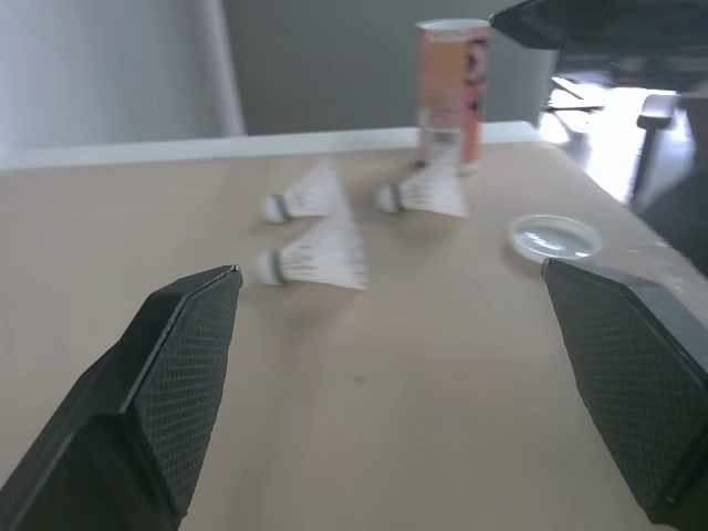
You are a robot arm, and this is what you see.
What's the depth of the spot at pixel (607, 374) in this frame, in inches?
3.0 inches.
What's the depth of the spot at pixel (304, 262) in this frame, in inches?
12.2 inches.
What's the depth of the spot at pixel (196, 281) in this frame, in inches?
3.2 inches.
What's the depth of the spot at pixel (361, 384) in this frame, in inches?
9.7 inches.
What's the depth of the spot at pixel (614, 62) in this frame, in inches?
8.9 inches.
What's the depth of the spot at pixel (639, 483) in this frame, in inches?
2.6 inches.
